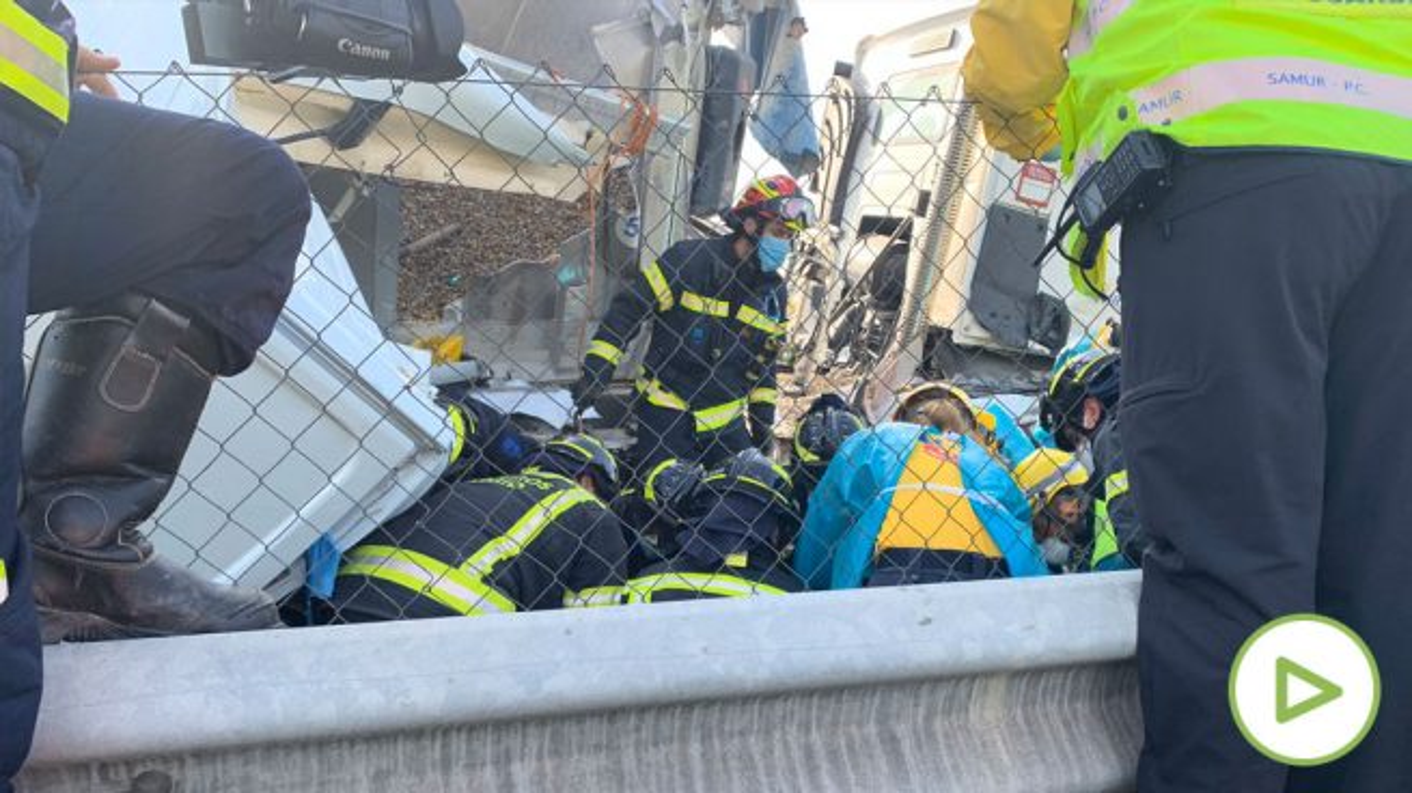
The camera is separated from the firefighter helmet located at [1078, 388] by 295 cm.
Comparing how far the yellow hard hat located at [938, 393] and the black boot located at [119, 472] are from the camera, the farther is the yellow hard hat.
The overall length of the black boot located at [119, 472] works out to 36 cm.
